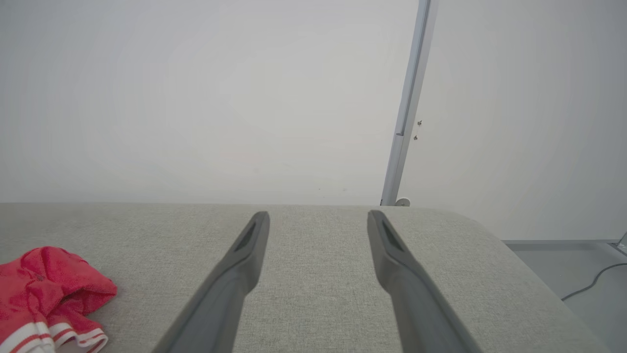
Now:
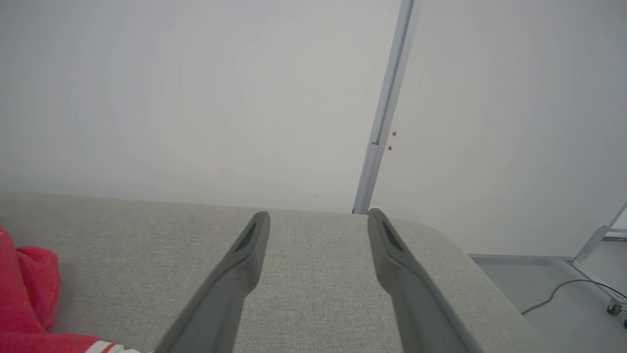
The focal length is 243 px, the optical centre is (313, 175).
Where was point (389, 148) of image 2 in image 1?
[414, 138]
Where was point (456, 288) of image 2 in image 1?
[491, 273]
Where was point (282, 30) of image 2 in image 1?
[303, 33]
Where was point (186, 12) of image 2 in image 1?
[213, 27]
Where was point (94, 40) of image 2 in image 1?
[133, 61]
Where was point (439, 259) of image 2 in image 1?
[472, 246]
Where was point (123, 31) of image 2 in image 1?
[158, 50]
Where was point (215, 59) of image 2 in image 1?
[242, 67]
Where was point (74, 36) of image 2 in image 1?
[115, 59]
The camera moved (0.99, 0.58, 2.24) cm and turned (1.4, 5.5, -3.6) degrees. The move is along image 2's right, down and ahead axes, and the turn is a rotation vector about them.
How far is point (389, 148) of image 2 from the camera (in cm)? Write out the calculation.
Match in image 1: (414, 138)
Lens distortion: small
Without the rotation = (414, 138) rotated by (-1.4, -5.5, 3.6) degrees = (389, 151)
Parallax in y = 151 - 148 = 3 px, too small to triangulate
Depth ≈ 65.6 cm
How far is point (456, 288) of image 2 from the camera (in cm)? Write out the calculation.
Match in image 1: (491, 273)
Lens distortion: small
Without the rotation = (491, 273) rotated by (-1.4, -5.5, 3.6) degrees = (453, 284)
Parallax in y = 284 - 288 = -4 px, too small to triangulate
Depth ≈ 32.2 cm
